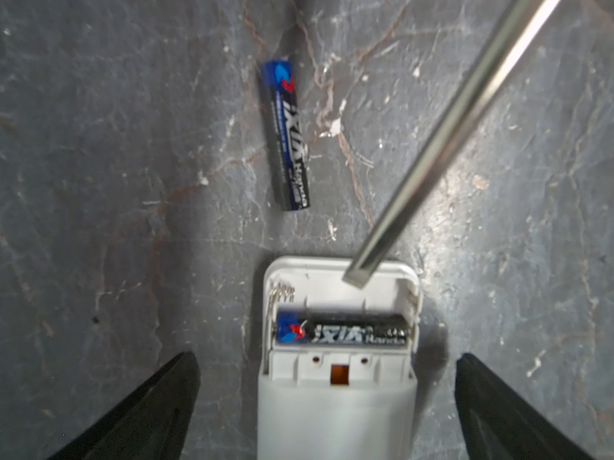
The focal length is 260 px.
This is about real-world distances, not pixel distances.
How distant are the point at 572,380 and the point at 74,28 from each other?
217 millimetres

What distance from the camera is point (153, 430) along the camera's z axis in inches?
3.18

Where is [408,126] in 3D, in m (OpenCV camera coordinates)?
(0.035, -0.034, 0.087)

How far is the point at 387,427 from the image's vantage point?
8.8 centimetres

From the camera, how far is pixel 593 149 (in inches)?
3.38

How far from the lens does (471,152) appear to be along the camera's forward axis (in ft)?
0.29

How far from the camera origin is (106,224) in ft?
0.32

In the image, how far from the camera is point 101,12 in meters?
0.08

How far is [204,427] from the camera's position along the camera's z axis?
0.360 feet

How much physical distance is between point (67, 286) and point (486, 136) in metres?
0.16

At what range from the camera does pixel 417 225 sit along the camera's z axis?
0.304 ft

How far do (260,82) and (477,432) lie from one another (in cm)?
12.6

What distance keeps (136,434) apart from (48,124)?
9.3 cm

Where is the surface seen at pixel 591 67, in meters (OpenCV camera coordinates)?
(0.097, -0.052, 0.081)

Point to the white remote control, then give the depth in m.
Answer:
(333,420), 0.088 m

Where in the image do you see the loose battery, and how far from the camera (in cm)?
(286, 137), 7.9 cm

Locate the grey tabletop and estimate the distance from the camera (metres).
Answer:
(67, 197), 0.095 metres

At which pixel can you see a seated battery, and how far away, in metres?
(344,331), 0.085 metres
